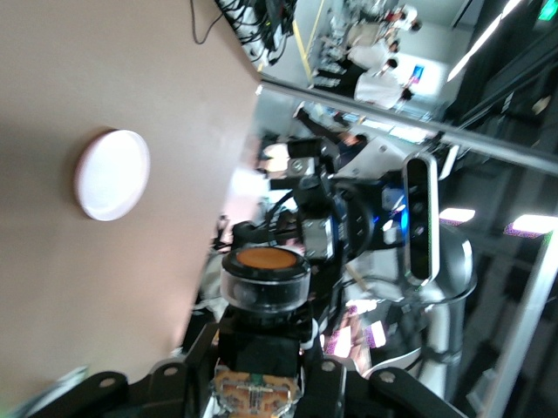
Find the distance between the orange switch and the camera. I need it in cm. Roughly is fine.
12 centimetres

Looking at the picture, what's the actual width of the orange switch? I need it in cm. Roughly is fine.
3 centimetres

